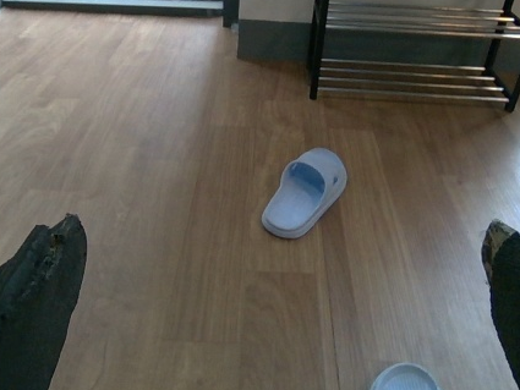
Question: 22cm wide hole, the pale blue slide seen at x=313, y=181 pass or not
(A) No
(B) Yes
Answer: B

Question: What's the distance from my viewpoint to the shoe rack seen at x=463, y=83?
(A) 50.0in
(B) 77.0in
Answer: A

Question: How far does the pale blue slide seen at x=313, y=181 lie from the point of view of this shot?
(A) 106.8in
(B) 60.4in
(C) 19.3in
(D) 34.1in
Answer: D

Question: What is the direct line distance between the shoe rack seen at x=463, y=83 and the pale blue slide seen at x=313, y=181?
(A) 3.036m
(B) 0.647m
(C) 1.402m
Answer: B

